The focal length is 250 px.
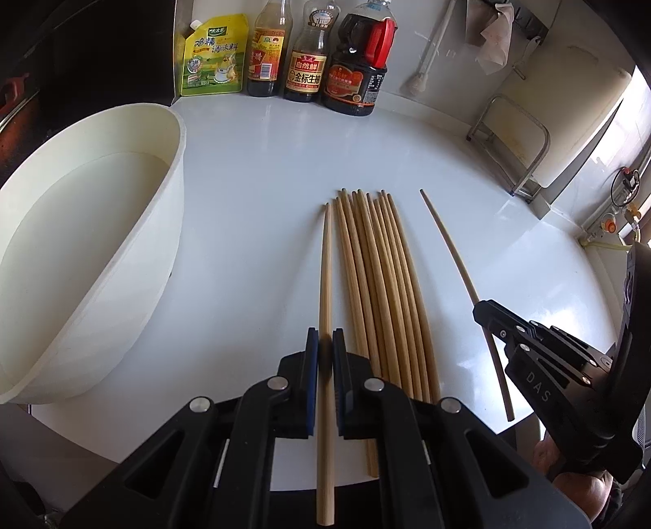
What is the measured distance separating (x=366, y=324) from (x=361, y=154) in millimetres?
231

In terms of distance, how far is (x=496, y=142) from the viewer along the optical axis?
46.4cm

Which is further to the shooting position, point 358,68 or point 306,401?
point 358,68

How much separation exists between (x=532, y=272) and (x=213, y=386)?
39.9cm

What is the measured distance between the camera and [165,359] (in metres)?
0.131

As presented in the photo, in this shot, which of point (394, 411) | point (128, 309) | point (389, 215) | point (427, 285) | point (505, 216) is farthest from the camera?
point (505, 216)

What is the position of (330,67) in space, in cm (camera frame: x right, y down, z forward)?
(1.0, -35.1, 31.9)

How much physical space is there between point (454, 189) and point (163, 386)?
1.316ft

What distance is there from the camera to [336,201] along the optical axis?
0.778 feet

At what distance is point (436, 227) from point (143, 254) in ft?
0.877

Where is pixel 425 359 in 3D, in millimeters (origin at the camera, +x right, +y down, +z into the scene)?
(75, 65, 168)

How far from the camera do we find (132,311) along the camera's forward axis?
0.333 ft

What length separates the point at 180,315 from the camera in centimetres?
14.9

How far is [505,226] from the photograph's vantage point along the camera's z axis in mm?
307

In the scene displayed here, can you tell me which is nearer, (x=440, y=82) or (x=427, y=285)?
(x=427, y=285)

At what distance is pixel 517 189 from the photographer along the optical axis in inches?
14.44

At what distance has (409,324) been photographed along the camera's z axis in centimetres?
17.8
